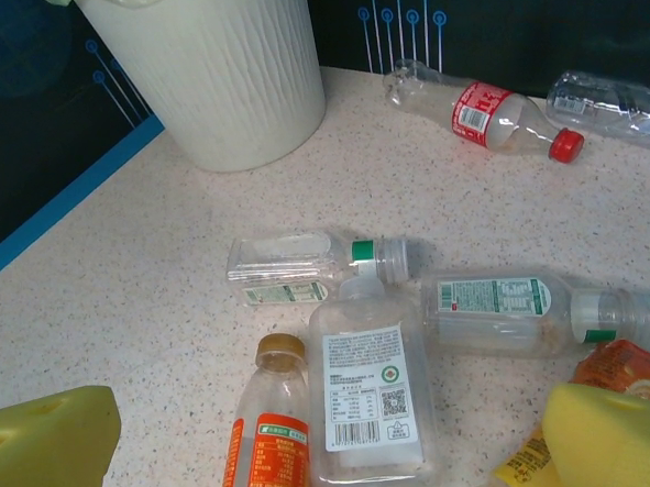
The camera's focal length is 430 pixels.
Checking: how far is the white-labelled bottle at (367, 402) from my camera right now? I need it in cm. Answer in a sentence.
From where the picture was taken, the white-labelled bottle at (367, 402) is about 29.2 cm away.
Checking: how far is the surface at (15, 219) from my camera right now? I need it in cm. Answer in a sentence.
From where the picture was taken, the surface at (15, 219) is about 62.5 cm away.
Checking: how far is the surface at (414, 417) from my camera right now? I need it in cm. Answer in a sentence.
From where the picture was taken, the surface at (414, 417) is about 27.6 cm away.
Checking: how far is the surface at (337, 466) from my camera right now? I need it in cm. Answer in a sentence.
From where the picture was taken, the surface at (337, 466) is about 26.9 cm away.
